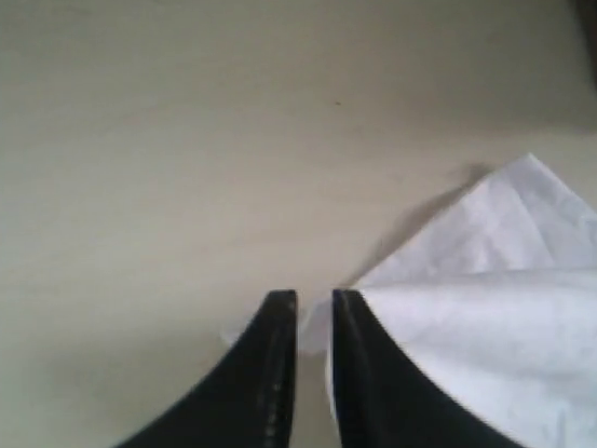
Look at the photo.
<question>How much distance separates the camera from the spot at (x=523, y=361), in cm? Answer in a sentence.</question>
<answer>From where the picture was taken, the spot at (x=523, y=361) is about 24.1 cm away.</answer>
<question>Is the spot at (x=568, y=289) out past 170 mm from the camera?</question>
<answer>yes</answer>
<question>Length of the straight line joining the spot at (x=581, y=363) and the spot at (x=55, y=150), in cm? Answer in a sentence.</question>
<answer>The distance of the spot at (x=581, y=363) from the spot at (x=55, y=150) is about 26.6 cm.</answer>
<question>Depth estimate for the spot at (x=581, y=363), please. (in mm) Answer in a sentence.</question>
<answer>The z-distance from the camera to the spot at (x=581, y=363) is 241 mm.</answer>
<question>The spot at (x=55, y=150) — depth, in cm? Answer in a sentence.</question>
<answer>The camera sees the spot at (x=55, y=150) at a depth of 26.5 cm.</answer>
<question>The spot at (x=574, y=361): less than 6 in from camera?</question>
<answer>no</answer>
